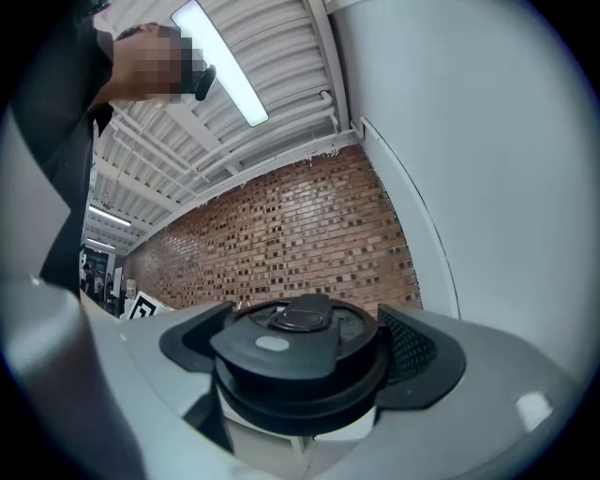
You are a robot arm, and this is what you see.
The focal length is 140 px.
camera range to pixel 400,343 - 6.7 centimetres
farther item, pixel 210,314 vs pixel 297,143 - Pixel 297,143
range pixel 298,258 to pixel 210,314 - 112.6 centimetres
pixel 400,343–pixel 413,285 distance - 111.8 centimetres
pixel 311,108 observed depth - 113.6 centimetres
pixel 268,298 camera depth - 116.1 centimetres
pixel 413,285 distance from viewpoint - 85.1 centimetres
